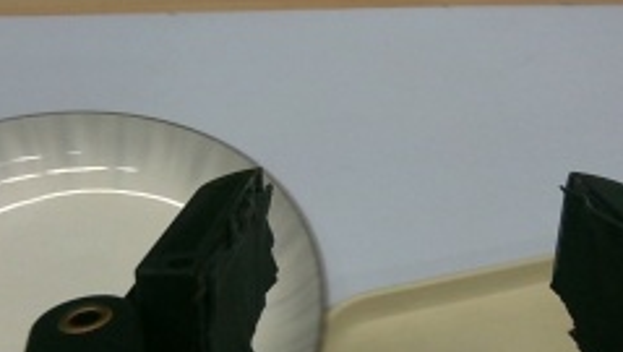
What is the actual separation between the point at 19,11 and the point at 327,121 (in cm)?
22.7

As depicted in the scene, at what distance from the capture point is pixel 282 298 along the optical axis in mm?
216

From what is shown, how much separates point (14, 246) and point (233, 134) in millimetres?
113

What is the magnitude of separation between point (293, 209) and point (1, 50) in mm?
206

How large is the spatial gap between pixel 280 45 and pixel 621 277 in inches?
12.08

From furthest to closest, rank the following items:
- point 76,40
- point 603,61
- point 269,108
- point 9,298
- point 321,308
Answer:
point 603,61 > point 76,40 > point 269,108 > point 9,298 > point 321,308

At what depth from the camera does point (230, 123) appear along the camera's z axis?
0.31m

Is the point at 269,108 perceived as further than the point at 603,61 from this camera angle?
No

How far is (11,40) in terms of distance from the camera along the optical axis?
13.21 inches

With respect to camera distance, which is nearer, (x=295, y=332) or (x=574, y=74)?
(x=295, y=332)

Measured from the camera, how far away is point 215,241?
0.262 ft

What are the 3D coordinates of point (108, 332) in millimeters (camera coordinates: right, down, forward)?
(-24, 18, 68)

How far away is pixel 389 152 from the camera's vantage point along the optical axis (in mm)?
303

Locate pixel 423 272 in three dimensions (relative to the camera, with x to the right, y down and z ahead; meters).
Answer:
(0.050, 0.043, 0.249)

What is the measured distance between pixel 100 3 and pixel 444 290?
313 millimetres

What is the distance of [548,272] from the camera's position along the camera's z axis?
24.7 cm

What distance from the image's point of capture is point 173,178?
254mm

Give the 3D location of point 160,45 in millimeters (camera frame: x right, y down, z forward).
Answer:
(-89, -77, 349)

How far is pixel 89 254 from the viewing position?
23.4 centimetres

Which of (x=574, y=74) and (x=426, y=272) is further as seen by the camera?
(x=574, y=74)

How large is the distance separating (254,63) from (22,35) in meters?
0.13

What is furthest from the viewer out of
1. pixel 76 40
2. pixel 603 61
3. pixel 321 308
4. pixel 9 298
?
pixel 603 61

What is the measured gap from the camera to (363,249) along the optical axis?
0.837ft
